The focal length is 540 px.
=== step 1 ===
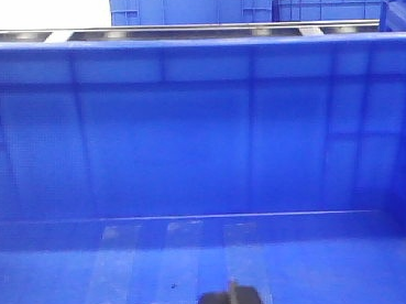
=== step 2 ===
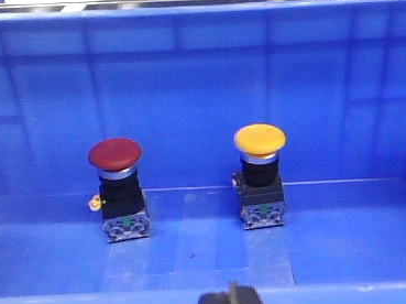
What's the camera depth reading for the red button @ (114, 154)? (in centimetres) Around 38.6 cm
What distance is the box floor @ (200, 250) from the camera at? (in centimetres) Around 40.0 cm
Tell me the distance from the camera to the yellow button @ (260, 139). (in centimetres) Around 38.7 cm
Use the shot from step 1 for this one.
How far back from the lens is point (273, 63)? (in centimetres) Around 40.9 cm
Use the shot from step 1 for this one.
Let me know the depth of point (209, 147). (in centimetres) Around 43.9 cm
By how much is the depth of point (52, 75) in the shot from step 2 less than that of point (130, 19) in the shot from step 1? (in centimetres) 75.5 cm
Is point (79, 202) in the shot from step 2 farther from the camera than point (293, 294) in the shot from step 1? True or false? True
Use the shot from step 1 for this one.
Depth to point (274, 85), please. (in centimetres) Around 41.6 cm
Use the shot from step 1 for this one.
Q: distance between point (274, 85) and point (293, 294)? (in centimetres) Around 15.8 cm
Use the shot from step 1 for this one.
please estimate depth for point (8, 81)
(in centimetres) Around 41.8 cm
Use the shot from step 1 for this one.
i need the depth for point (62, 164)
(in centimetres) Around 44.8 cm
